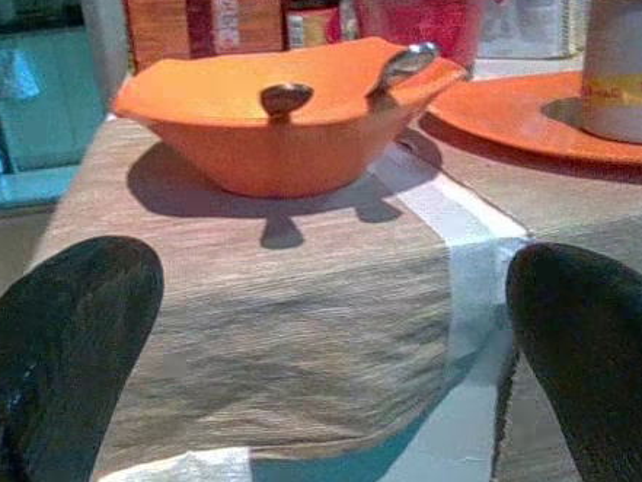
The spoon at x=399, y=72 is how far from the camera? 0.222 m.
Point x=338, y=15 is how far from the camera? 0.571 m.
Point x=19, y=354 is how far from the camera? 0.063 m.
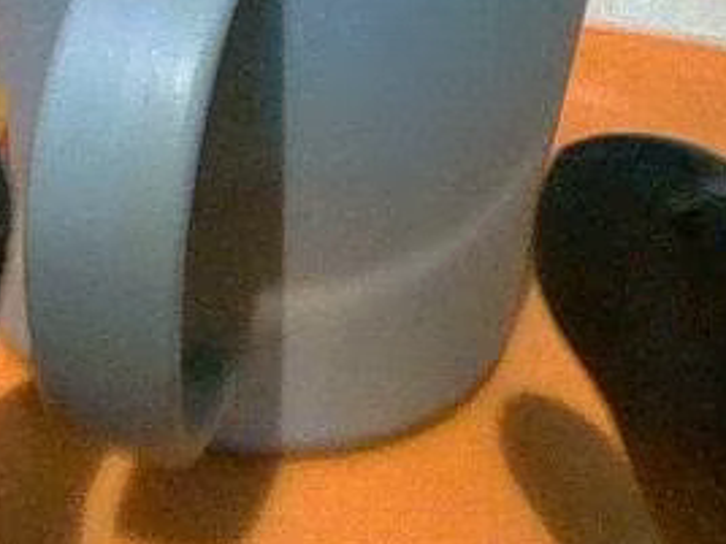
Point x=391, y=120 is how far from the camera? 0.110 m.
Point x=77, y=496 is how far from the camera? 0.120 m.
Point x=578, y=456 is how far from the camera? 0.138 m.
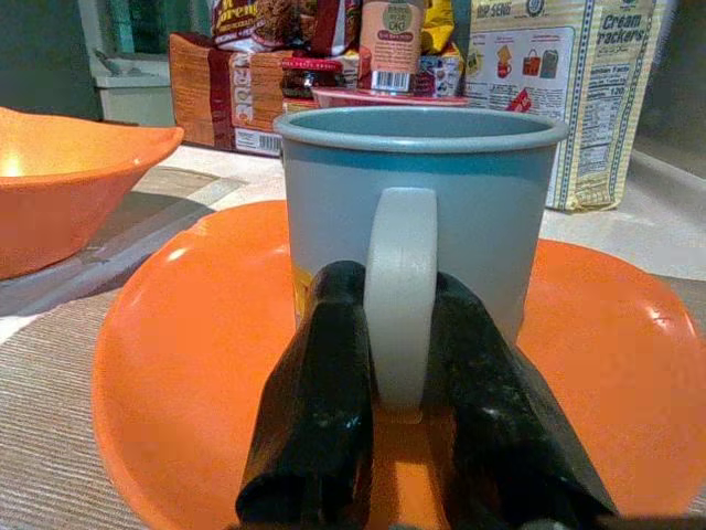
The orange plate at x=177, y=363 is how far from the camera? 0.140 m.
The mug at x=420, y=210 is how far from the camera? 0.092 m.
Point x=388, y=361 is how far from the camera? 0.079 m.
